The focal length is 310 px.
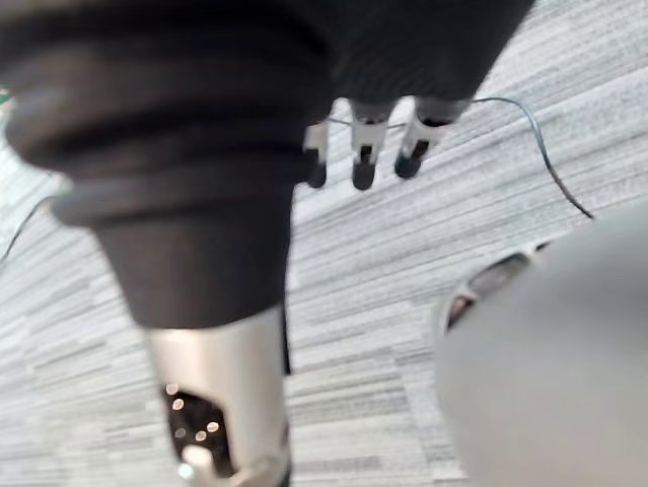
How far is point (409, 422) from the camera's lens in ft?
1.814

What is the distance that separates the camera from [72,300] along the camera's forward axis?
0.973 meters

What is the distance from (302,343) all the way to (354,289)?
0.166m

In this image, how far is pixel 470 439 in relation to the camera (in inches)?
6.13

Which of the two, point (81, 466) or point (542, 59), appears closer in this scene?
point (542, 59)

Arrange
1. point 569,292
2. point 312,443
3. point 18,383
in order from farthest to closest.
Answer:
point 18,383 → point 312,443 → point 569,292

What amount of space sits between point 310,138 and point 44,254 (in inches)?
51.93

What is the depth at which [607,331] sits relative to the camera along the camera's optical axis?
11.2 centimetres

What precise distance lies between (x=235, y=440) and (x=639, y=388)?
0.125m

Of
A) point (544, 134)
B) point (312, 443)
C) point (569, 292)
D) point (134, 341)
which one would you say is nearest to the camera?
point (569, 292)

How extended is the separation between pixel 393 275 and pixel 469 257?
0.132 m

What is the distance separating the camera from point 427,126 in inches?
5.05

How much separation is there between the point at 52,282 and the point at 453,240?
1.274 metres

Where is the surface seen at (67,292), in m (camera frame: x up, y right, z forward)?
(-0.164, -0.857, 0.985)

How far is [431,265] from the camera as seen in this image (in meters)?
0.559

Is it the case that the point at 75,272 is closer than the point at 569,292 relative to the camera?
No

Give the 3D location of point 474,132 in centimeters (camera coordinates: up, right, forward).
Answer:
(19.4, 26.2, 55.0)

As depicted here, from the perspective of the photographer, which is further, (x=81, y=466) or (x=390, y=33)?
(x=81, y=466)

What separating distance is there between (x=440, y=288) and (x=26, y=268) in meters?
1.429

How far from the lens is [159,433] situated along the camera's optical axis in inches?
31.29

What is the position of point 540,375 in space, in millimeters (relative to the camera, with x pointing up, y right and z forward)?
(-55, 89, 126)

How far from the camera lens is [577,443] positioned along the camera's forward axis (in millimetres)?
105

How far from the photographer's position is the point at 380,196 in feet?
1.980
